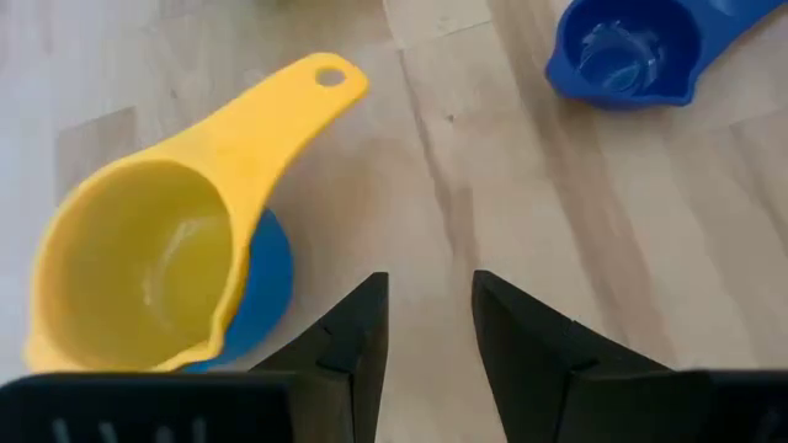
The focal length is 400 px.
Input: Am I, at my fingertips, closer than 7 cm to the yellow measuring cup at column 143, row 257? Answer yes or no.
Output: No.
